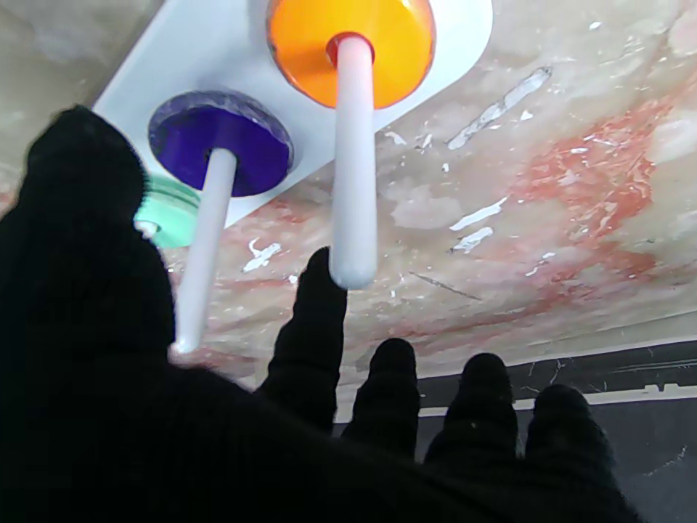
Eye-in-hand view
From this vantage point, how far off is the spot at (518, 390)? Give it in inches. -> 21.2 inches
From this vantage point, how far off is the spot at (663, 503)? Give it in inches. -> 15.1 inches
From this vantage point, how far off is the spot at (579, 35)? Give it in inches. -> 5.5 inches
